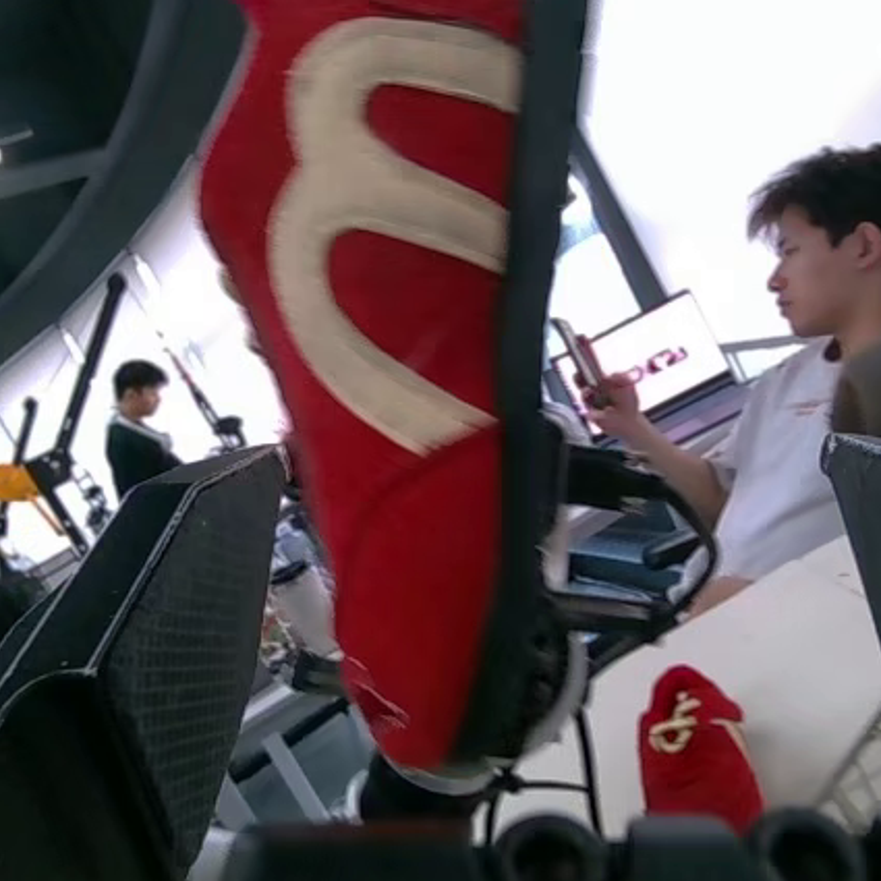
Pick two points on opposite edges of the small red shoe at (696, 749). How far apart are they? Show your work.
Physical span ≈ 6.7 cm
Opposite edges: (641, 749), (745, 749)
Apparent span = 745 - 641 = 104 px
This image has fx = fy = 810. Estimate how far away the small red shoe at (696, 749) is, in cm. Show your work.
Distance from the camera = focal length · physical span / apparent span = 810 · 6.7 / 104 = 52.2 cm
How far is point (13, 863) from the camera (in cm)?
5.5
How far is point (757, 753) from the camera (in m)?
0.554
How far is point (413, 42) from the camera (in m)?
0.104
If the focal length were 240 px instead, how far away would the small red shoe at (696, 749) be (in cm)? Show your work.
Distance from the camera = focal length · physical span / apparent span = 240 · 6.7 / 104 = 15.5 cm
